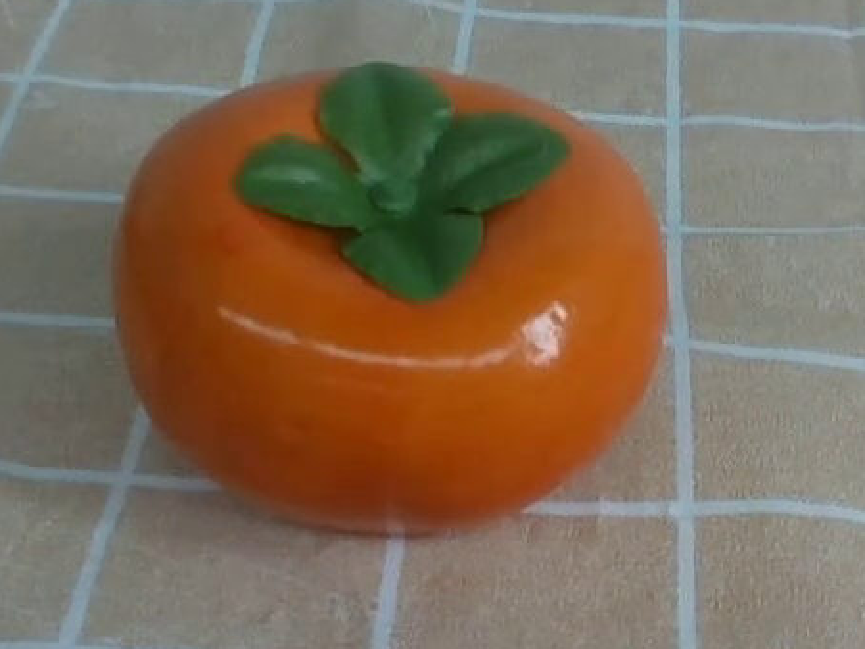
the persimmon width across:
3.4 inches
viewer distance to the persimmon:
10.3 inches
